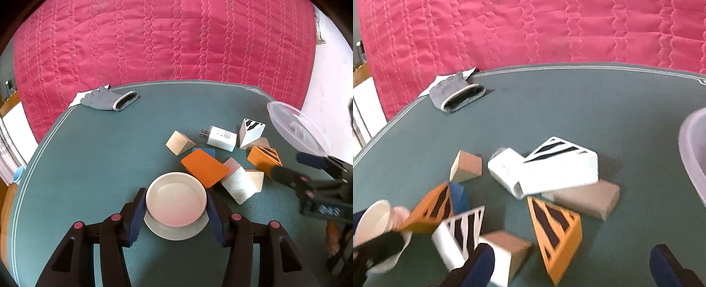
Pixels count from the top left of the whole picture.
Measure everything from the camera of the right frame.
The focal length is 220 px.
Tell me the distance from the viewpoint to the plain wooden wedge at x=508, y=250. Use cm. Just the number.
13.2
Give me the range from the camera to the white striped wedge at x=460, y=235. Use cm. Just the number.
13.7
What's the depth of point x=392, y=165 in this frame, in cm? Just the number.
30.2
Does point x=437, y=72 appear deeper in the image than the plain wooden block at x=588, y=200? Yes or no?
yes
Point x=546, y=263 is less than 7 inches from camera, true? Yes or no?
yes
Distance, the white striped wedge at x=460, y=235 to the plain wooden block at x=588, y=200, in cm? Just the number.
9.5
